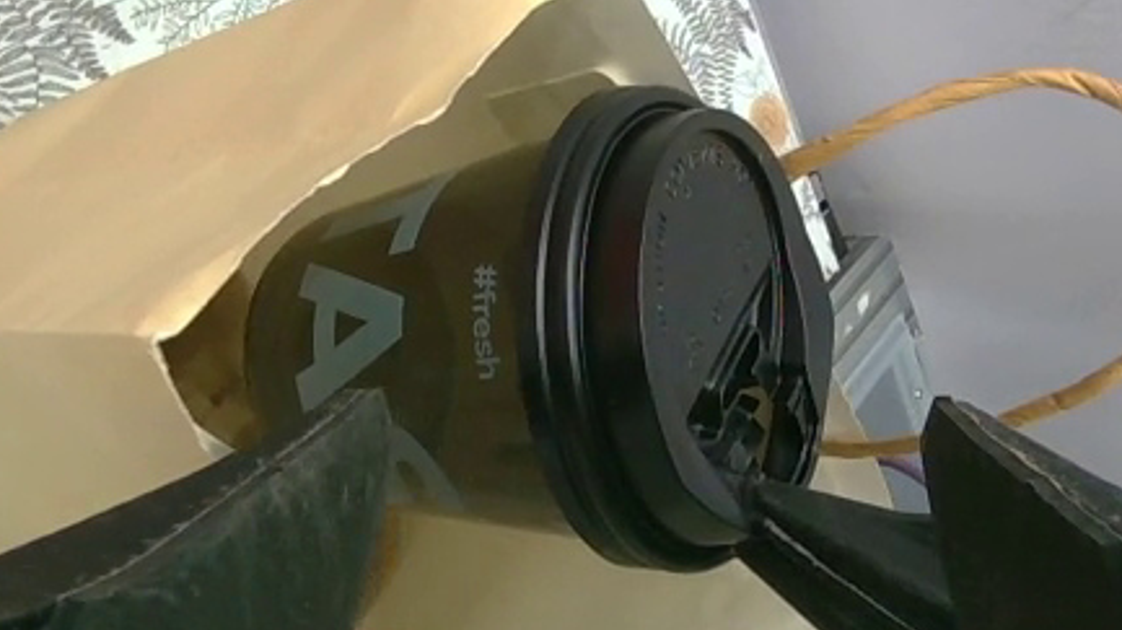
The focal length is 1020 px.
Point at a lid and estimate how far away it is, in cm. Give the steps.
Location: (677, 369)
Edges: (676, 92), (676, 569)
Apparent size = 569 − 92 = 477 px
True size ≈ 8.4 cm
Distance = focal length × true size ÷ apparent size = 1020 × 8.4 ÷ 477 = 18.0 cm
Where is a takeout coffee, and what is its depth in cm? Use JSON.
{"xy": [586, 317], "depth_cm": 16.1}
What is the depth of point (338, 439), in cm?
12.7
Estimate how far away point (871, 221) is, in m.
0.771
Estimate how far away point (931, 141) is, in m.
0.696
